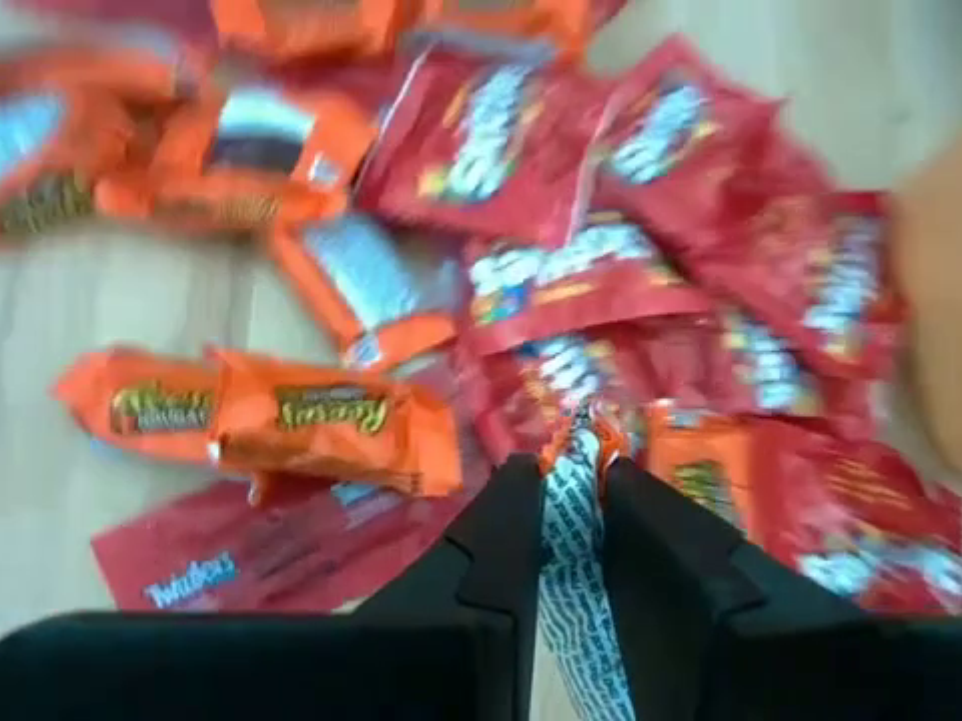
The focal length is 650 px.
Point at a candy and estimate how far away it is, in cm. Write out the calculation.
Position in the image: (339, 261)
Edges: (316, 224), (409, 357)
Apparent size = √((409 - 316)² + (357 - 224)²) = 162 px
Real size ≈ 4.9 cm
Depth = focal length × real size / apparent size = 650 × 4.9 / 162 = 19.7 cm
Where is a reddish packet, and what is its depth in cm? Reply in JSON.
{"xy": [852, 521], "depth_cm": 19.6}
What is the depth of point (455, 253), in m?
0.209
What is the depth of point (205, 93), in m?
0.204
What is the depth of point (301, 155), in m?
0.188
